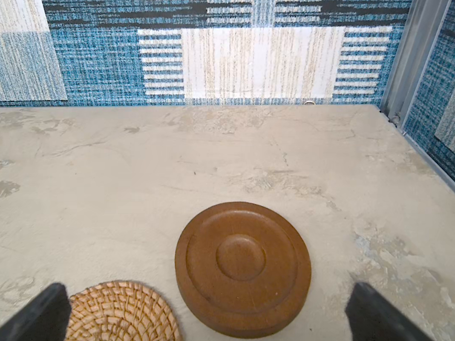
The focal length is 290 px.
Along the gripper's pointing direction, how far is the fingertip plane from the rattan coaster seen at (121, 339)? ~5.5 centimetres.
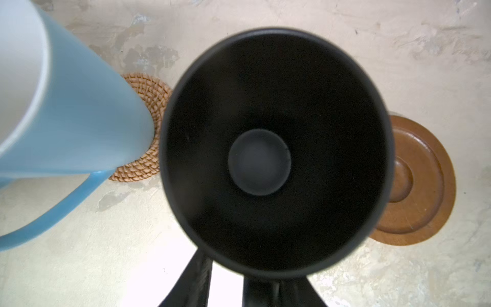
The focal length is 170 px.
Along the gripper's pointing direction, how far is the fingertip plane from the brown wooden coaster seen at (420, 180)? ~6.7 centimetres.
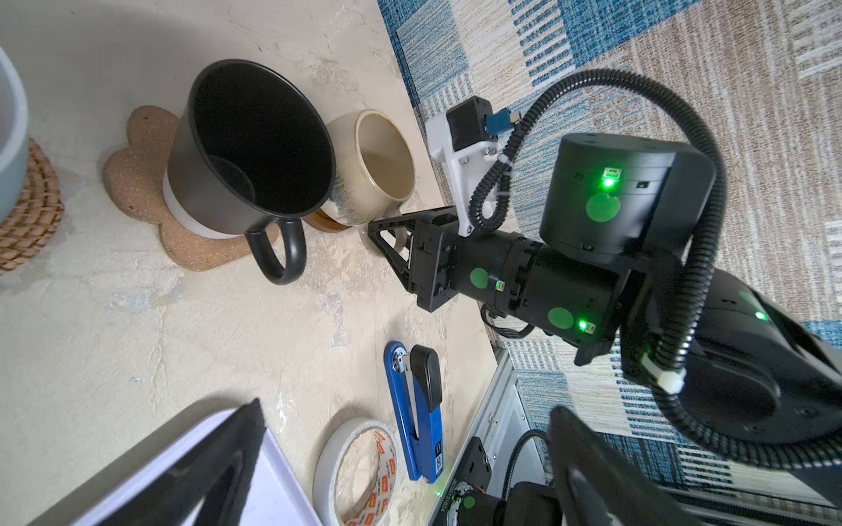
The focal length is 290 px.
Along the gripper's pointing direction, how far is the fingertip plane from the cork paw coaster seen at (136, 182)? ~14.4 centimetres.
